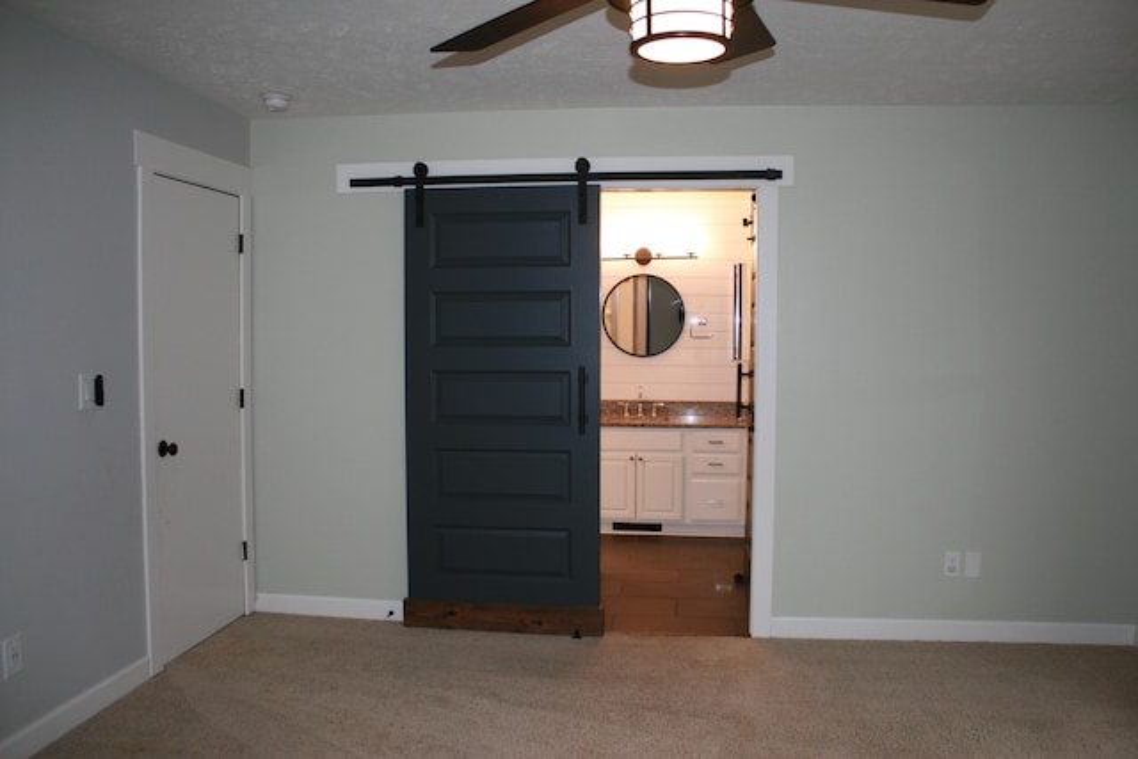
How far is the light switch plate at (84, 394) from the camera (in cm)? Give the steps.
Edges: (84, 373), (83, 410)
Physical size ~ 13.2 cm
Size in the image = sqrt((84 - 83)**2 + (410 - 373)**2) = 37 px
Focal length ~ 800 px
Distance from the camera = focal length * physical size / size in the image = 800 * 13.2 / 37 = 285.4 cm
